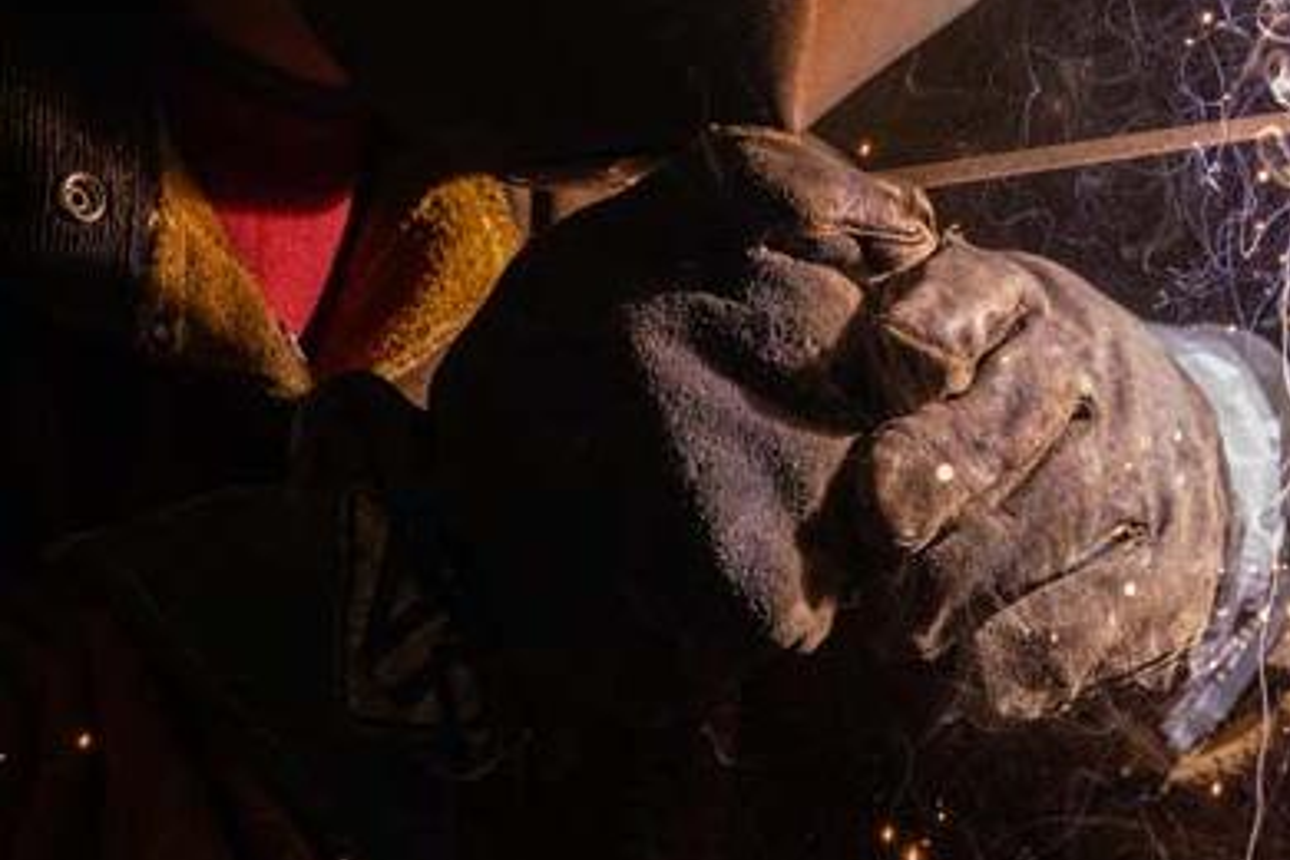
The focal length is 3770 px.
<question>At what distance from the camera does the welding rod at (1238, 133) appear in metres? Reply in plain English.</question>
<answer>I'd estimate 0.999 metres.</answer>
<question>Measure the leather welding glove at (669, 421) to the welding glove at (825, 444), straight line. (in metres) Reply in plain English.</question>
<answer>Approximately 0.038 metres.</answer>
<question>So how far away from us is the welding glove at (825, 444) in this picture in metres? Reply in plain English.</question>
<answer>Maybe 0.789 metres.</answer>
